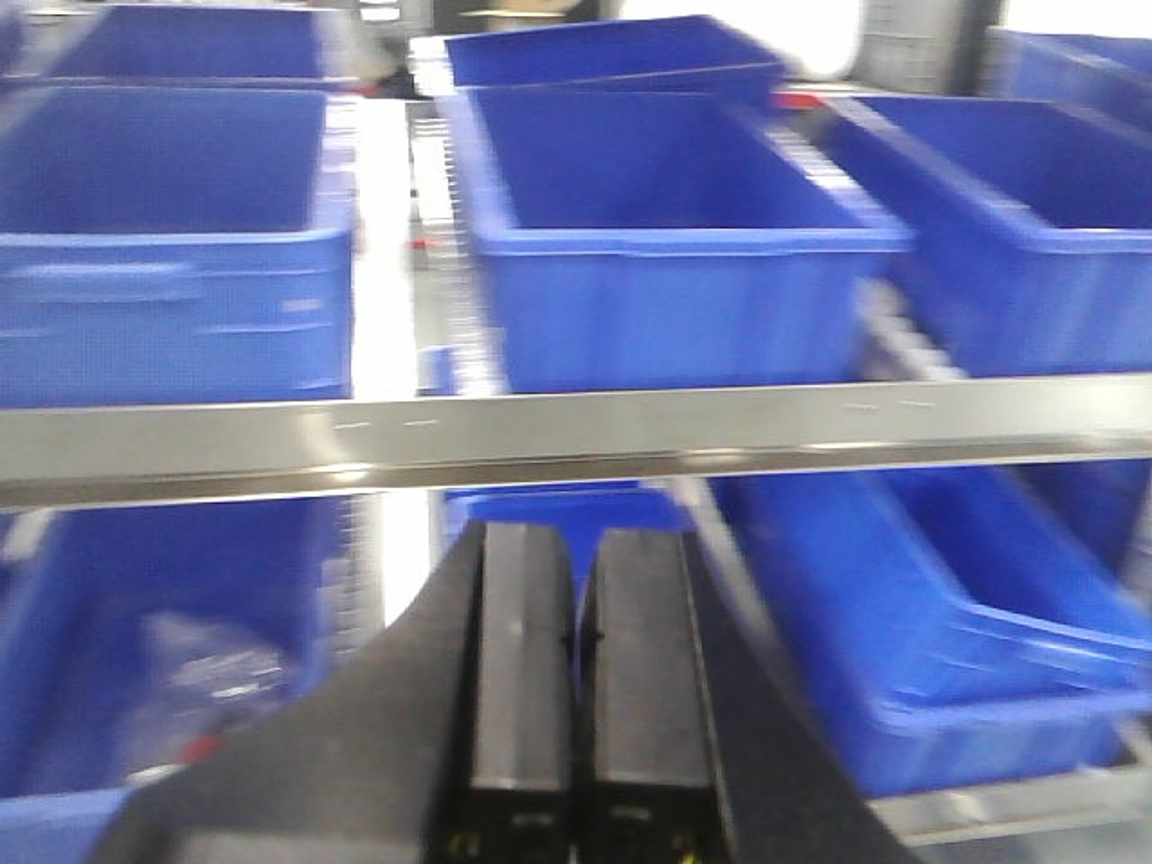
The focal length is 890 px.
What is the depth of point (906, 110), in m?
1.169
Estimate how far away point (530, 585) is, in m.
0.101
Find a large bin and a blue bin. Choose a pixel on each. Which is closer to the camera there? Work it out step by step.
Large bin: pixel (1050, 197), depth ≈ 123.5 cm
Blue bin: pixel (666, 243), depth ≈ 70.5 cm
Compare the depths: 70.5 < 123.5
Closer to the camera: blue bin
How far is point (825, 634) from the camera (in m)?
1.090
